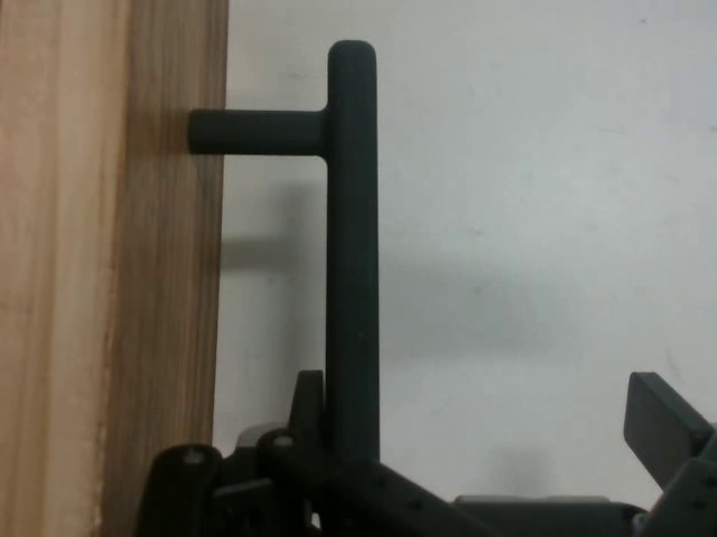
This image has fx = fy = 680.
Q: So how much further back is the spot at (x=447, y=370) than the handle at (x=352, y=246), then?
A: The spot at (x=447, y=370) is 9.7 cm farther back.
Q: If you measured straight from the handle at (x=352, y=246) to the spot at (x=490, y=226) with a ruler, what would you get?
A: It comes to 12.2 cm.
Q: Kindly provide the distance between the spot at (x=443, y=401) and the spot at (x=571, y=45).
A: Straight line: 15.7 cm.
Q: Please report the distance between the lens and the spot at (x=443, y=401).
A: I'd say 25.5 cm.
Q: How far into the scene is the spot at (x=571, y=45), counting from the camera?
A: The spot at (x=571, y=45) sits about 28.5 cm away.
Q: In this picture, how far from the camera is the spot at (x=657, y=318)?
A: 26.2 cm from the camera.
